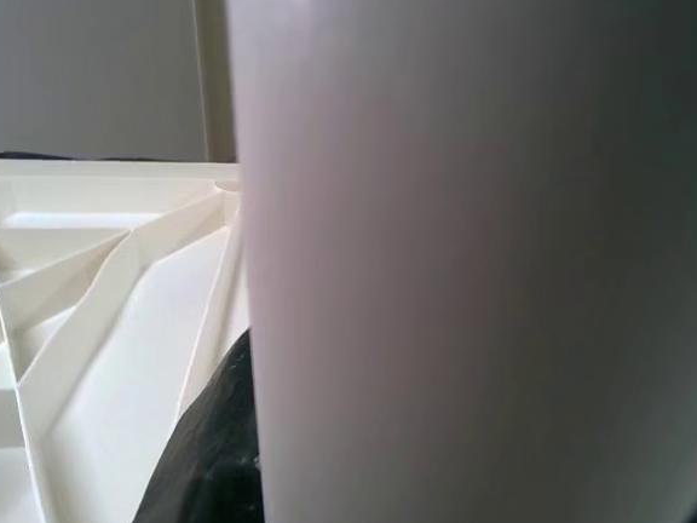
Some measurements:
Looking at this photo, what's the depth of point (593, 13)?
Answer: about 46 mm
Point (593, 13) and point (637, 455): distance?
Answer: about 54 mm
Give the depth of point (419, 478) relative to the camera.
Answer: about 63 mm
Give me the depth of point (582, 460).
Answer: about 62 mm
Estimate the camera's range to point (591, 521).
Answer: about 67 mm
For this image, determine the depth of point (311, 275).
Answer: about 58 mm
How far does point (528, 470) lie from the point of view of this shot?
Answer: about 62 mm
Checking: how far is point (311, 275) from point (419, 478)?
Answer: about 30 mm
